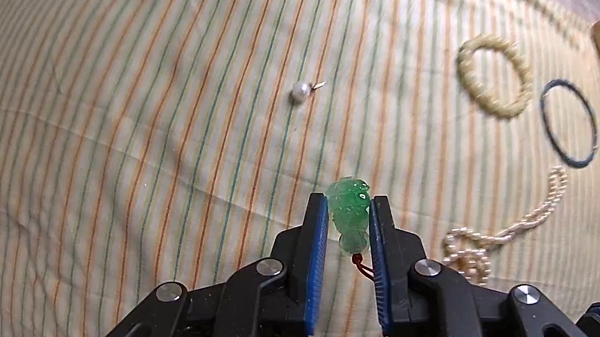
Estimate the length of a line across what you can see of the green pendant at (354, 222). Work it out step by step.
Real span: about 2.9 cm
Endpoints: (343, 177), (362, 252)
Span in pixels = sqrt((362 - 343)^2 + (252 - 177)^2) = 77 px
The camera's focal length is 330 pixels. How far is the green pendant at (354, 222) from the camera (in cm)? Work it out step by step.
Depth = focal length * real span / span in pixels = 330 * 2.9 / 77 = 12.4 cm
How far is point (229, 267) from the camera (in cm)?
12.8
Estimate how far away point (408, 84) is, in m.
0.179
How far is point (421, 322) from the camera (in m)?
0.064
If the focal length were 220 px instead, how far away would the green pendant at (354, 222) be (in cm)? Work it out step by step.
Depth = focal length * real span / span in pixels = 220 * 2.9 / 77 = 8.3 cm
